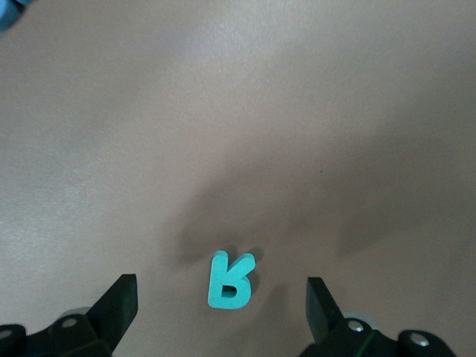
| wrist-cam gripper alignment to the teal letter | 0.4 centimetres to the right, 0.3 centimetres up |
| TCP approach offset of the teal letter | 0.6 centimetres |
